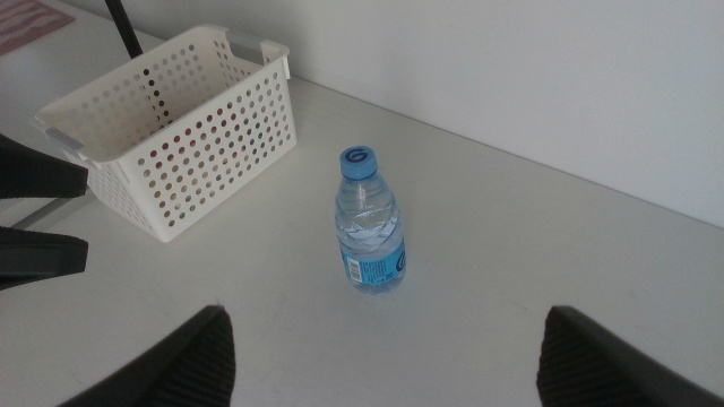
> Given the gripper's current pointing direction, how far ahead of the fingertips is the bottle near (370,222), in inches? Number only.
12.7
